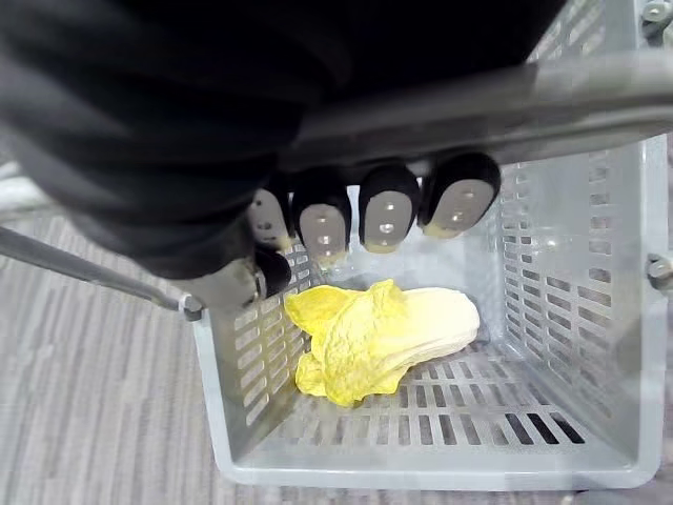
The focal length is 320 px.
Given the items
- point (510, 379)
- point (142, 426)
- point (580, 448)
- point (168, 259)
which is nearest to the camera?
point (168, 259)

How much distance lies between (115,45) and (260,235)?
6.1cm

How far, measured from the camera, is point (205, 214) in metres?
0.062

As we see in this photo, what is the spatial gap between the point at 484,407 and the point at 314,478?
0.134 m

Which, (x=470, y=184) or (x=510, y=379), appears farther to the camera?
(x=510, y=379)

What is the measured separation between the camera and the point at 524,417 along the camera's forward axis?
0.734 ft

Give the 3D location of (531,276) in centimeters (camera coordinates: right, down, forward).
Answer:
(17.9, 1.0, 28.0)

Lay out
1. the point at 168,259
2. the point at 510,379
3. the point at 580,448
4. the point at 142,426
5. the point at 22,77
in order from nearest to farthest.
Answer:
the point at 22,77 → the point at 168,259 → the point at 580,448 → the point at 510,379 → the point at 142,426

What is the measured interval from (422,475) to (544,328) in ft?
0.510

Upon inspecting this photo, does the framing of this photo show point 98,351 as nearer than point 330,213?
No

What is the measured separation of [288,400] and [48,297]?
99.7cm

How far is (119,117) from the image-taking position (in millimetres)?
44

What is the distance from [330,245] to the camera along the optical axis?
0.330ft

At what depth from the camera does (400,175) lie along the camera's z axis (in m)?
0.083

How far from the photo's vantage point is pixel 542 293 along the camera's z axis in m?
0.266

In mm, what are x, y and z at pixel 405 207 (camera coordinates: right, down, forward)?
(21, -15, 86)

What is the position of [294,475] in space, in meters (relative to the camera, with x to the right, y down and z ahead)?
(-0.023, 0.145, 0.219)

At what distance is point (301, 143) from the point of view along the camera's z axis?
0.071 m

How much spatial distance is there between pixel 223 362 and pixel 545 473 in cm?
20.9

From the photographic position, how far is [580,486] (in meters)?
0.177

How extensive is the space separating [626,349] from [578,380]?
0.188ft

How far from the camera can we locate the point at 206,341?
0.208 metres

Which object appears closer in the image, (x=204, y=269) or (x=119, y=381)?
(x=204, y=269)
